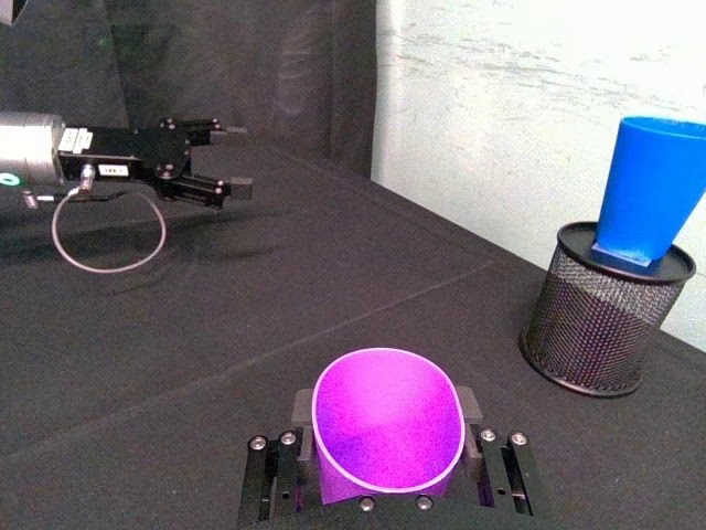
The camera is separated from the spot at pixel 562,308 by 297 mm.
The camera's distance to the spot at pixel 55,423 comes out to 261 mm.
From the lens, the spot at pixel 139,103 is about 743 mm away.
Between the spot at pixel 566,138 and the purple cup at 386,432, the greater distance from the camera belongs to the spot at pixel 566,138.
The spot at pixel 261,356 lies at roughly 323 mm from the camera.
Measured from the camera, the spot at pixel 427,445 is 166 mm away.
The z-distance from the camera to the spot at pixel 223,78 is 798 mm.
